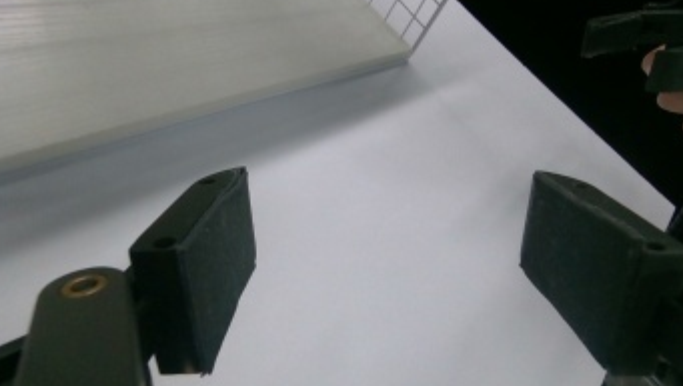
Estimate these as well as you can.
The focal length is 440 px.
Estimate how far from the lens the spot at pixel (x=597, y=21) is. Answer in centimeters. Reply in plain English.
That's 28.3 cm.
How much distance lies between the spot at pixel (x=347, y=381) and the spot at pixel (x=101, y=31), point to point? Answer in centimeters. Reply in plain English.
It comes to 25.8 cm.
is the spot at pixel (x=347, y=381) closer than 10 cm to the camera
No
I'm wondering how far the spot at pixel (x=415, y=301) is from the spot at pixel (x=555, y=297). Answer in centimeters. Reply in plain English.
Roughly 18.6 cm.
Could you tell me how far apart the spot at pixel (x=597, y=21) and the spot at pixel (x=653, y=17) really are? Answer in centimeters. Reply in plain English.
The distance is about 3.5 cm.
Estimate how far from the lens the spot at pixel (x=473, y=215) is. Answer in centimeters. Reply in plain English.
34.5 cm, roughly.
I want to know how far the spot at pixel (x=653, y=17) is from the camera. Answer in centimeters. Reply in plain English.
Maybe 27.9 cm.
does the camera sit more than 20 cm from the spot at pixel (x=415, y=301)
Yes
